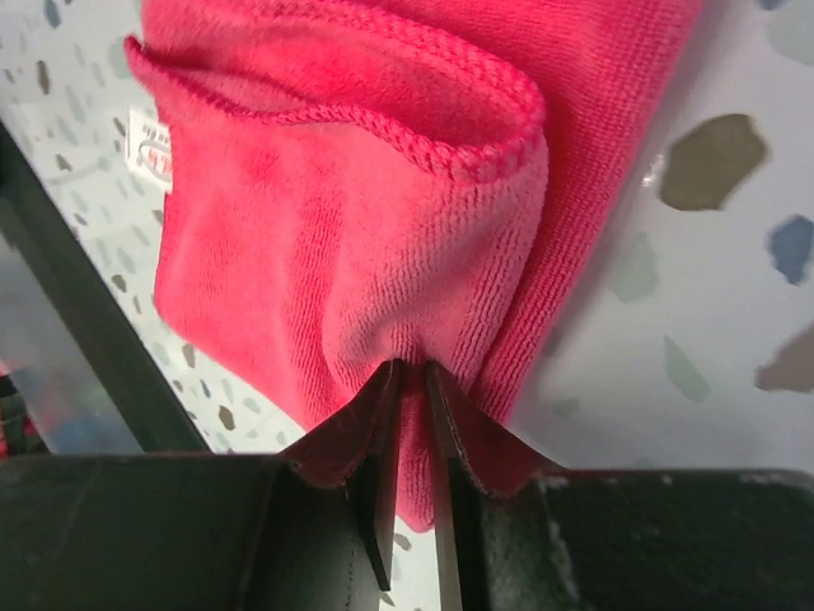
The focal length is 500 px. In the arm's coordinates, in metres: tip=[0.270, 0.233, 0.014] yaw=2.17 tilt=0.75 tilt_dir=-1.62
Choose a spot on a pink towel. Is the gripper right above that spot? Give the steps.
Pink towel: pixel (363, 217)
Where the gripper would land: (429, 361)
Gap right in the image ~ -0.010 m
Gap up in the image ~ 0.047 m
Image right, in the arm's axes = (cos(yaw), sin(yaw)) = (cos(2.17), sin(2.17)) = (-0.564, 0.826)
Image up, in the arm's axes = (-sin(yaw), cos(yaw)) = (-0.826, -0.564)
Move = gap right * image right + gap up * image up = -0.010 * (-0.564, 0.826) + 0.047 * (-0.826, -0.564) = (-0.033, -0.035) m
Goal = tip + move = (0.270, 0.233) + (-0.033, -0.035) = (0.237, 0.198) m
Length of the move = sqrt((-0.033)**2 + (-0.035)**2) = 0.048 m
Lined up (within 0.02 m)? 0.048 >= 0.02, so no
